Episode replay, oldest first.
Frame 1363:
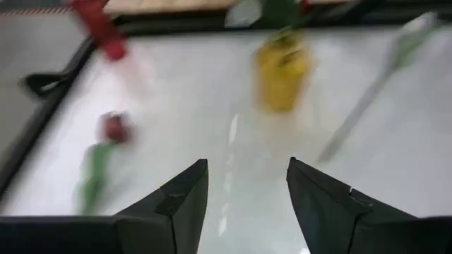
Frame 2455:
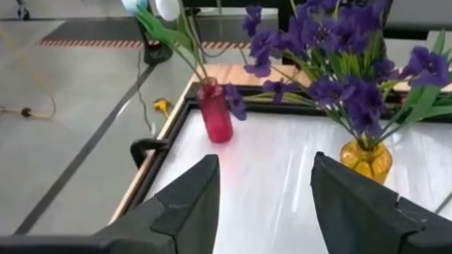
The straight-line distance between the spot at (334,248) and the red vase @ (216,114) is 53.4 centimeters.
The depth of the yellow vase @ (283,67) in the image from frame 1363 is 26.7 centimeters.
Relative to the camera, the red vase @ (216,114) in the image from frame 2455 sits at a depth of 61.6 centimeters.
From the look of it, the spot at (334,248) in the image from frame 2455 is 8.7 centimeters from the camera.
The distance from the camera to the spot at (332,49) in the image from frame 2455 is 26.3 centimeters.
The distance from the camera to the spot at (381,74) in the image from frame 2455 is 31.4 centimeters.
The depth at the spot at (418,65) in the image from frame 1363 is 33.9 centimeters.
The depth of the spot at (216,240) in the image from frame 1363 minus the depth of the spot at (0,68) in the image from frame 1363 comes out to -163.9 centimeters.
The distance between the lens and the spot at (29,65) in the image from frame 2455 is 293.9 centimeters.
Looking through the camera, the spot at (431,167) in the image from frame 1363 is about 26.0 centimeters away.
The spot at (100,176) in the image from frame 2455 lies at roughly 183.4 centimeters from the camera.
